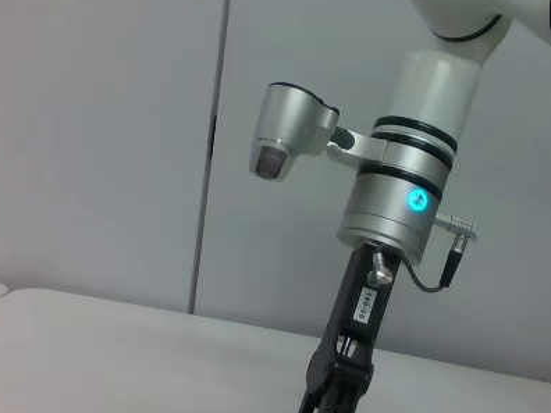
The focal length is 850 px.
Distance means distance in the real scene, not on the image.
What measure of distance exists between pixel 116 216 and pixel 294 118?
0.362 m

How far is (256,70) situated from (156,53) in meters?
0.098

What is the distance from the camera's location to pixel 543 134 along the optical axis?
0.759m

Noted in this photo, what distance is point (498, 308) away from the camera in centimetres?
79.3

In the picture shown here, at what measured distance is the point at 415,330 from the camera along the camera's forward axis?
2.659ft

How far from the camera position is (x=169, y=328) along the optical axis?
794 mm

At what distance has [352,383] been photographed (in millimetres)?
494

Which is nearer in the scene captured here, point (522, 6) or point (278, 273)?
point (522, 6)

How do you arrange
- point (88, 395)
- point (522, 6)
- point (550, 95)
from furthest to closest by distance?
point (550, 95)
point (88, 395)
point (522, 6)

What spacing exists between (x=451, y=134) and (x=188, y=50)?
33.6 centimetres

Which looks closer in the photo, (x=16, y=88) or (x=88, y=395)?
(x=88, y=395)

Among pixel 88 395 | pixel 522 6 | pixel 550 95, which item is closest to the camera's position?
pixel 522 6

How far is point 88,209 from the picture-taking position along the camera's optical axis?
84.7 cm

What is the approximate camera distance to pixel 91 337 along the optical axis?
2.464 ft

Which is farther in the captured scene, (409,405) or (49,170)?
(49,170)

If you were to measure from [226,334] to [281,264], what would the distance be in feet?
0.279

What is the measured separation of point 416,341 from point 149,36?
0.385 meters

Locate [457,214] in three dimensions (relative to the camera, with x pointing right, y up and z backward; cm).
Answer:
(16.8, -0.8, -78.5)

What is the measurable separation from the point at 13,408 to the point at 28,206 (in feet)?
0.967

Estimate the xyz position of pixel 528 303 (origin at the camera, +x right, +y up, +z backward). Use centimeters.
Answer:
(23.3, -9.0, -78.8)

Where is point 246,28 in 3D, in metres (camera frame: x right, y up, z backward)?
(-0.027, 0.166, -0.784)

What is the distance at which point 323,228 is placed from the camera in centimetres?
80.9

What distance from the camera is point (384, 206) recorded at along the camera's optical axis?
1.718 feet
